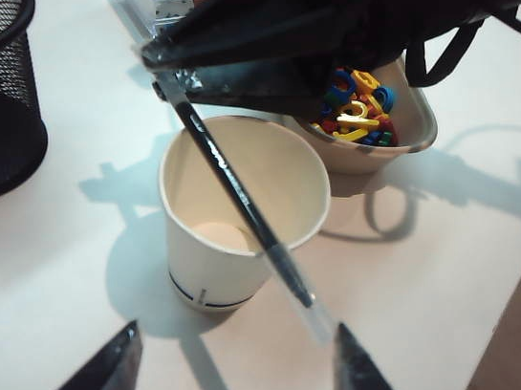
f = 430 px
**Question:** If the robot was trying to centre the pen container at (x=6, y=136), did its aim overshoot to the right?
**Answer:** yes

**Question:** Would a person facing the camera need to reach to their left to get the pen container at (x=6, y=136)?
**Answer:** no

